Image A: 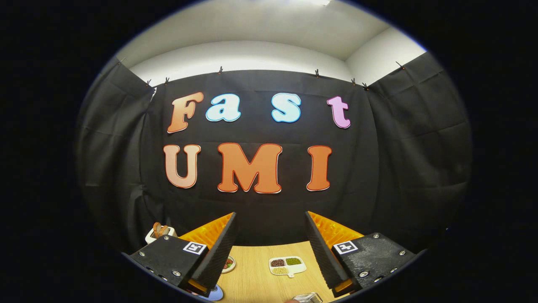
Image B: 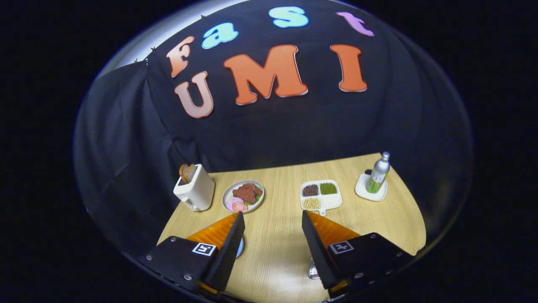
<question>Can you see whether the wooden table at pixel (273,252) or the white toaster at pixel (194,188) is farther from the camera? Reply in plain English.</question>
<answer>Of the wooden table at pixel (273,252) and the white toaster at pixel (194,188), the one with the larger depth is the white toaster.</answer>
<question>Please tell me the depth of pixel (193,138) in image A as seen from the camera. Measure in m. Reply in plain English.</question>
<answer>Along the camera's viewing axis, pixel (193,138) in image A is 0.750 metres out.</answer>
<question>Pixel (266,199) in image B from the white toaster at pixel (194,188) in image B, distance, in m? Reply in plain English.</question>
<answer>Measured point to point, pixel (266,199) in image B and the white toaster at pixel (194,188) in image B are 0.309 metres apart.</answer>
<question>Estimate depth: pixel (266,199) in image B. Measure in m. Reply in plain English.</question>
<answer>Pixel (266,199) in image B sits 0.551 metres from the camera.</answer>
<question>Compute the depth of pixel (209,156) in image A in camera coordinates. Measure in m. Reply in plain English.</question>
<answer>The range from the camera to pixel (209,156) in image A is 0.733 metres.</answer>
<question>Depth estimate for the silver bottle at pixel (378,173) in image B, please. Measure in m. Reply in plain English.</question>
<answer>In camera coordinates, the silver bottle at pixel (378,173) in image B has a depth of 0.336 metres.</answer>
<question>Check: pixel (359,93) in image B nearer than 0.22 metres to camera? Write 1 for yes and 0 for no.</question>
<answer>0</answer>
